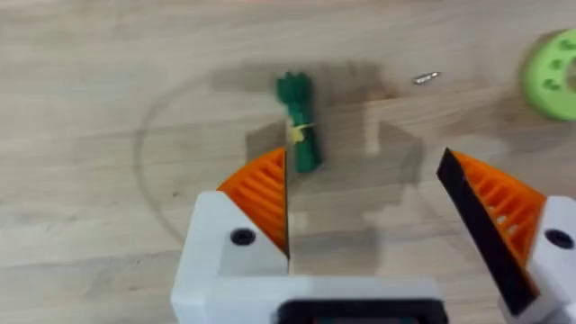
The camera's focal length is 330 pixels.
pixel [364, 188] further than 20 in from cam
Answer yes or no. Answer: No.
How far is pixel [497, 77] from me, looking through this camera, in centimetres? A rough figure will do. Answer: 33 cm.
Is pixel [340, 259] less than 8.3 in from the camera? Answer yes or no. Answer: No.
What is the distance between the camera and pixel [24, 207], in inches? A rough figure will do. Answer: 13 in.
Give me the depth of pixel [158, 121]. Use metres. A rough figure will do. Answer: 0.33 m.
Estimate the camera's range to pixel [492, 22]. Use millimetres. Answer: 328 mm.
